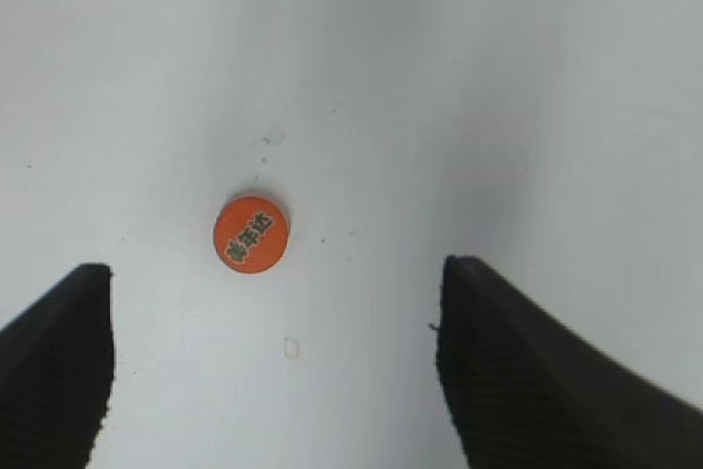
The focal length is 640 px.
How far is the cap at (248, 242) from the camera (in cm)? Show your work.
Actual span ~ 3.0 cm
Opposite edges: (241, 273), (260, 195)
Span in the image = sqrt((260 - 241)**2 + (273 - 195)**2) = 80 px
Depth = focal length * actual span / span in the image = 640 * 3.0 / 80 = 24.0 cm
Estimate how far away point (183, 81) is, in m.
0.248
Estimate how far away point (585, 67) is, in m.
0.248
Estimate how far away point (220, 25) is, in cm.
24.7
